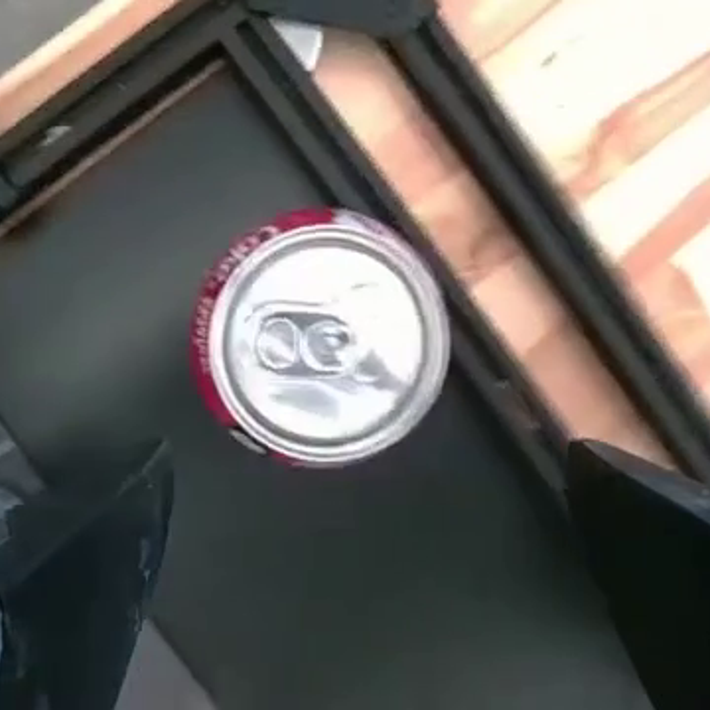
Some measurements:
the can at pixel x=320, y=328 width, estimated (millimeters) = 57
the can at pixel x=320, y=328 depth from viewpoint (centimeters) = 14
